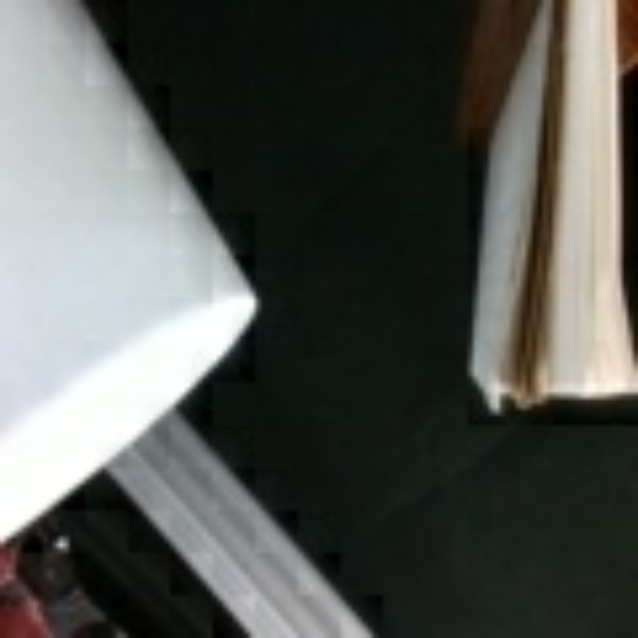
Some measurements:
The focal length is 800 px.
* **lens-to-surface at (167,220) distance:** 21.6 centimetres
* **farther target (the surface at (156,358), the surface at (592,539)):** The surface at (592,539)
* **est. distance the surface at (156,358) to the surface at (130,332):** 2.3 centimetres
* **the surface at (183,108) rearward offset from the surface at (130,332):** 43.5 centimetres
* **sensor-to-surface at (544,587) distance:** 62.0 centimetres
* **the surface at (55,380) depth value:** 19.0 centimetres
